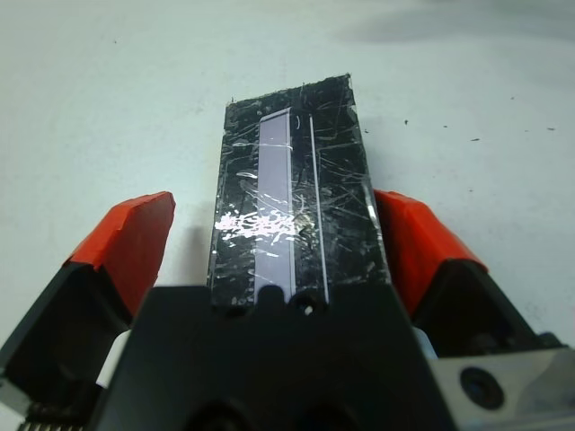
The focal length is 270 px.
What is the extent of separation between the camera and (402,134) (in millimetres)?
145

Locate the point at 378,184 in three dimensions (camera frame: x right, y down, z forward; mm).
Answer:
(54, -20, 134)

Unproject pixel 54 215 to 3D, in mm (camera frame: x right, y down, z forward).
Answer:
(-125, -6, 155)

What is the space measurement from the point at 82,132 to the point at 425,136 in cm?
21.4

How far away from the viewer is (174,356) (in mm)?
48

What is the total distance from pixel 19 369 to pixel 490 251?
0.155 m

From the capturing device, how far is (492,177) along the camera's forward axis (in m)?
0.127

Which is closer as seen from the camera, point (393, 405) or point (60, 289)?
point (393, 405)

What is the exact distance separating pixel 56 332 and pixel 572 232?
0.186 meters

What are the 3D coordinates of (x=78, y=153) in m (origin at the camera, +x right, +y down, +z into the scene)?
(-0.124, -0.047, 0.175)

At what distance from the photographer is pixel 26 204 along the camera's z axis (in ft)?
0.533

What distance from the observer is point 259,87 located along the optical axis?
17.8cm

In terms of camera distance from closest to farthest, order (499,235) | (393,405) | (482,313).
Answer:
(393,405) → (482,313) → (499,235)

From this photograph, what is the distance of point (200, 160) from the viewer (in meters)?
0.158

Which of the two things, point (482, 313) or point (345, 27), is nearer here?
point (482, 313)

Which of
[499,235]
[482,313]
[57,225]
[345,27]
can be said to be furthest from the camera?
[345,27]

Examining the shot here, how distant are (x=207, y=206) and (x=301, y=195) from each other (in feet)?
0.209

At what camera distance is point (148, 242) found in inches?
3.88

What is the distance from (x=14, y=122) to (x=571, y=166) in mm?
347

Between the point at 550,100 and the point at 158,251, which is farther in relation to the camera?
the point at 550,100

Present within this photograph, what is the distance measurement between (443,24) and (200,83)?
170mm

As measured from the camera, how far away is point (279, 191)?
0.329ft

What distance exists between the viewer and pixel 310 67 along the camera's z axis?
17.9 cm
